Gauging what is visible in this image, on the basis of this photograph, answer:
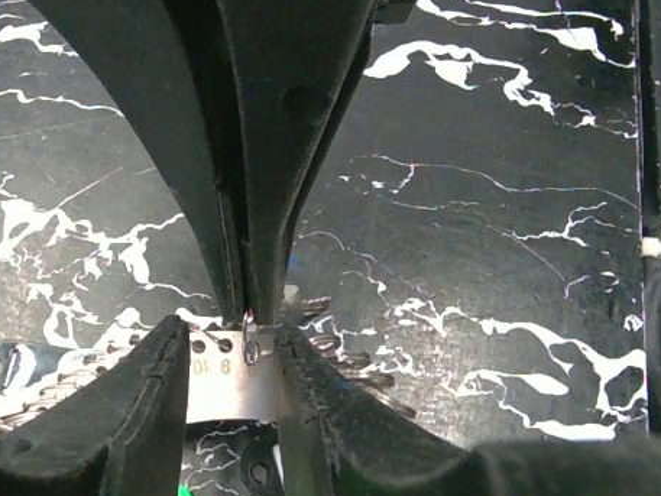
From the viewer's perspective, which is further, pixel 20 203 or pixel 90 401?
pixel 20 203

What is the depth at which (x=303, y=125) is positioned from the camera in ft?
0.358

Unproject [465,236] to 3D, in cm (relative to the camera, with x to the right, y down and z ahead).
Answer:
(5.1, -0.4, 25.3)

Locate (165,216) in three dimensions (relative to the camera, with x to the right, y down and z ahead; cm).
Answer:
(-6.6, -1.3, 24.2)

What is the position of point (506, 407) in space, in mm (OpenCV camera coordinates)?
(60, 55, 226)

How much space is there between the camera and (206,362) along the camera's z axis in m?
0.179

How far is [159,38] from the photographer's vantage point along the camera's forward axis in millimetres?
89

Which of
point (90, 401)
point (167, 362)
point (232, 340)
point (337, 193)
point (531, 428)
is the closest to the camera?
point (90, 401)

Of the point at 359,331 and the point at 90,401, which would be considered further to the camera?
the point at 359,331

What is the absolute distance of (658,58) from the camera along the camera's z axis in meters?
0.304

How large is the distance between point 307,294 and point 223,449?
0.064 metres

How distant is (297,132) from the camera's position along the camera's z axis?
4.36 inches

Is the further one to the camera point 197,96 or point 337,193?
point 337,193

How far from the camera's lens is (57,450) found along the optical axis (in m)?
0.066

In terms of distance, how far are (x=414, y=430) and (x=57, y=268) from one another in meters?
0.186

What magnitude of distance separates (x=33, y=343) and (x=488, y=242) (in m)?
0.176

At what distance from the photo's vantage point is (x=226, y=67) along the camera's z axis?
10.8 cm

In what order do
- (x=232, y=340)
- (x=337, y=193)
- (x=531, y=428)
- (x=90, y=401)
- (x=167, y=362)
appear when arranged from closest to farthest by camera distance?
(x=90, y=401) < (x=167, y=362) < (x=232, y=340) < (x=531, y=428) < (x=337, y=193)

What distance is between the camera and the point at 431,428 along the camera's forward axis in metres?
0.220

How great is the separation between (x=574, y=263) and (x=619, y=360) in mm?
39

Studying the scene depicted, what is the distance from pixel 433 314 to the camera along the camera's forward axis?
238 millimetres

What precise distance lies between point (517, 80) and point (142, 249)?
0.586 ft

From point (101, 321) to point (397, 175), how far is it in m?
0.130
